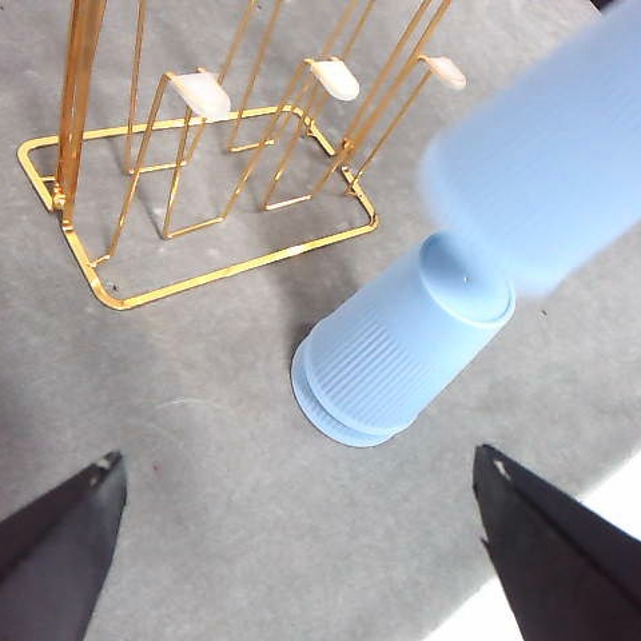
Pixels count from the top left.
The blue cup located at column 378, row 359 less wide than 0.05 m?
nope
How far is the blue cup located at column 378, row 359 from me, looking through this camera?
By my estimate, the blue cup located at column 378, row 359 is 0.313 m from the camera.
